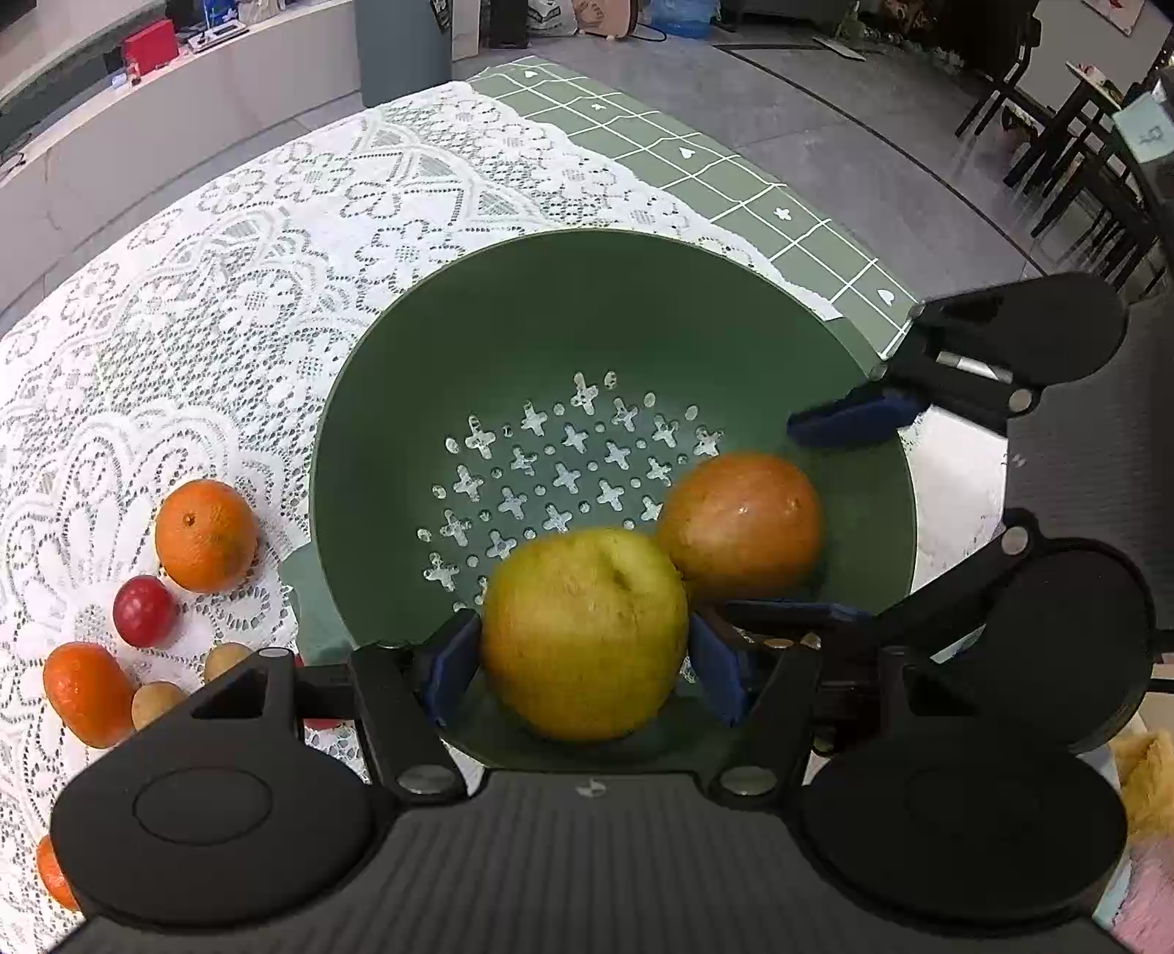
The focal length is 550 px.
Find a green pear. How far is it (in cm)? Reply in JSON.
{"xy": [585, 627], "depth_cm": 12.4}
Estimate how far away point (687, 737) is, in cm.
15.6
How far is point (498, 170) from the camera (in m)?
0.344
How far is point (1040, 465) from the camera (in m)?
0.096
